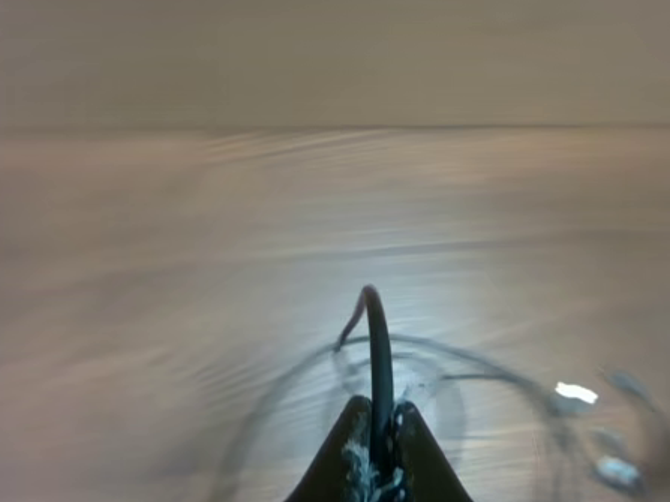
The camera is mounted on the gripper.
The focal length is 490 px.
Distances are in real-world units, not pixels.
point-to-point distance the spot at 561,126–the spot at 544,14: 226 millimetres
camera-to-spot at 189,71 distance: 506 millimetres
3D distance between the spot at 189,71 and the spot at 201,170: 117 millimetres
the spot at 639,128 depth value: 669 millimetres
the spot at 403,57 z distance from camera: 511 millimetres
